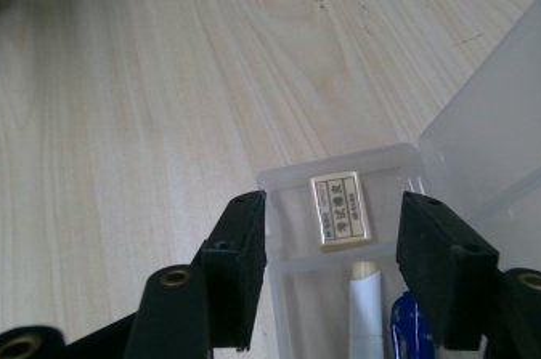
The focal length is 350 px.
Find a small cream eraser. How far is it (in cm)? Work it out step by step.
Position in the image: (342, 209)
Edges: (333, 173), (347, 244)
Apparent size = sqrt((347 - 333)^2 + (244 - 173)^2) = 72 px
Actual size ≈ 3.2 cm
Distance from the camera = focal length * actual size / apparent size = 350 * 3.2 / 72 = 15.6 cm
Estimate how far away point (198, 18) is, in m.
0.227
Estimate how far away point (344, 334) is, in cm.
14.5
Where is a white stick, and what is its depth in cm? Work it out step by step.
Position in the image: (366, 319)
Edges: (349, 322), (382, 322)
Apparent size = 382 - 349 = 33 px
Actual size ≈ 1.3 cm
Distance from the camera = focal length * actual size / apparent size = 350 * 1.3 / 33 = 13.8 cm
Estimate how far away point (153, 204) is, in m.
0.177
